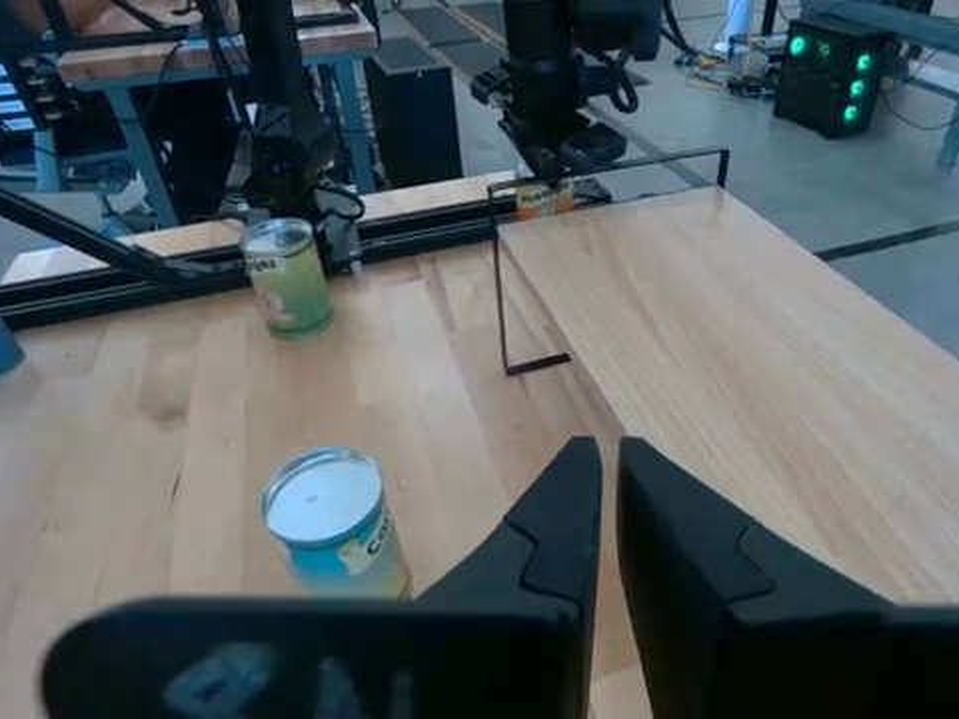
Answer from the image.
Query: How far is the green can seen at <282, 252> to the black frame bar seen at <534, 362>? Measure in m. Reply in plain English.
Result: roughly 0.252 meters
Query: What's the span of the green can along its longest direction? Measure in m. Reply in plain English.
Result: 0.115 meters or so.
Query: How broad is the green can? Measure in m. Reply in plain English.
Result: I'd say 0.062 meters.
